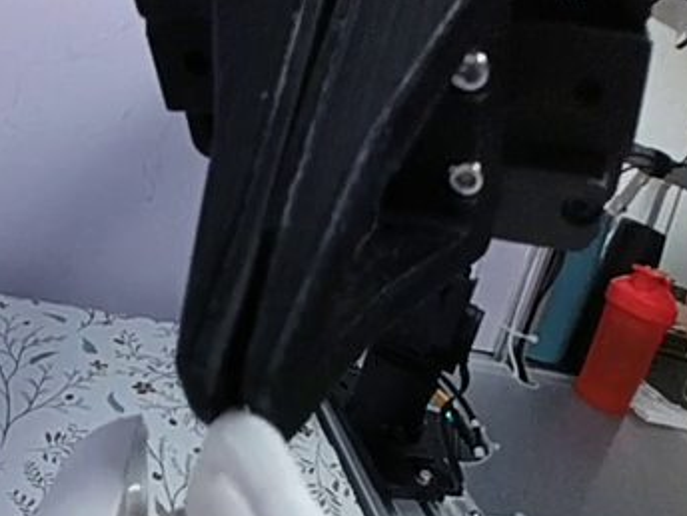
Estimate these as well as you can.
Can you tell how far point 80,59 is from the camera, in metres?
about 0.593 m
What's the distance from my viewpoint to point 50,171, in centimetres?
about 61.3 cm
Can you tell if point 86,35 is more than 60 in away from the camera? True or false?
false
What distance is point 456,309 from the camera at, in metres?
about 0.475 m
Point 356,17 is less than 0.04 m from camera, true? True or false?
false
